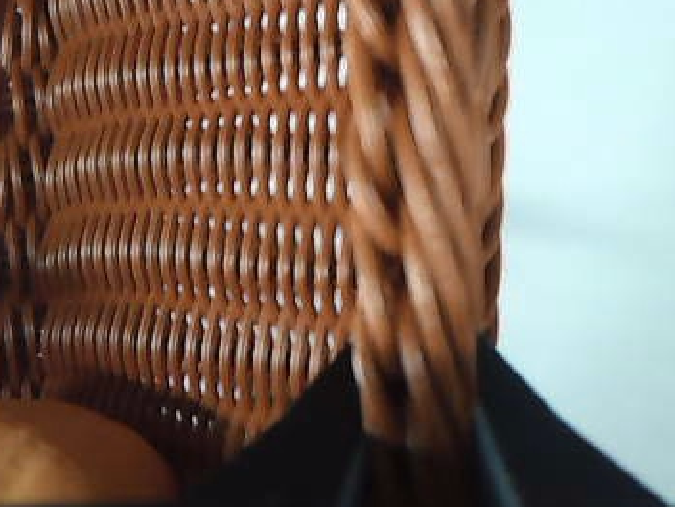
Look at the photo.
- So which is further, pixel <397, 421> or the basket near <173, 100>? Reply in plain English.
- The basket near <173, 100> is the more distant one.
- How far off is pixel <41, 112> from whoever took this picture? Reply in plain English.
- 0.251 metres from the camera.
- What's the length of the vector from pixel <532, 6> to the basket near <173, 100>? Reply in plain English.
- Estimated: 0.157 metres.
- Find the distance between pixel <296, 459> and the camera. Reply in plain English.
- Looks like 0.091 metres.
- How far off is pixel <591, 95> from whoever took this picture? Reply in plain English.
- Looks like 0.290 metres.
- Camera-to-pixel <532, 6> range? Reply in plain English.
- Close to 0.309 metres.
- Distance of pixel <246, 492> from the lens? Reply in plain English.
- About 0.085 metres from the camera.
- I want to know how far pixel <411, 162> is from the camera. Reply in plain English.
- About 0.098 metres.
